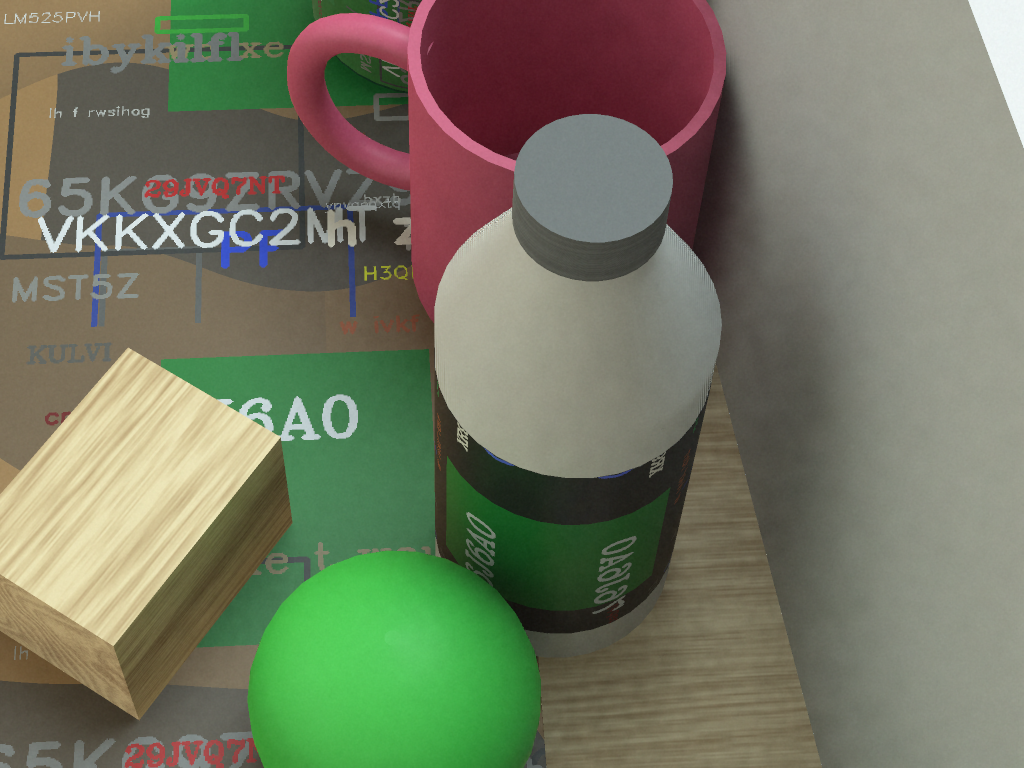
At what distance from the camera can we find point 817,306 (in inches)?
17.25

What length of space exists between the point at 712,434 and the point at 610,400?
13.8 centimetres

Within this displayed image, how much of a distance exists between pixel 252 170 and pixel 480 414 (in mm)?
189

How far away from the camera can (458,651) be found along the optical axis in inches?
17.06

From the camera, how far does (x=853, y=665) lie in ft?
1.470

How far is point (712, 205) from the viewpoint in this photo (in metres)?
0.526

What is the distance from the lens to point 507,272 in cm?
39.6

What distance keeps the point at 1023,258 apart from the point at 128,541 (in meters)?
0.231

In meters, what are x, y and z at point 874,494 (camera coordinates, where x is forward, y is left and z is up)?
(0.414, -0.075, -0.023)

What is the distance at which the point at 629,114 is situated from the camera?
552mm

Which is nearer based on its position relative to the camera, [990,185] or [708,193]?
[990,185]

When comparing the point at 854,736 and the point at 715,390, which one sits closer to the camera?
the point at 854,736

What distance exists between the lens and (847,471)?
0.432m

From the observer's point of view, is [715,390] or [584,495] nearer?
[584,495]

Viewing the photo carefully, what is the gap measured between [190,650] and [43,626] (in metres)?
0.040

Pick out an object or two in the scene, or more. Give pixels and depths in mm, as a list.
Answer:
- block (137, 530): 466 mm
- ball (394, 670): 428 mm

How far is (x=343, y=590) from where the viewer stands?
44.1 centimetres

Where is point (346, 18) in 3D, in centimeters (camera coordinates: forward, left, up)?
(50.4, 4.1, 9.1)
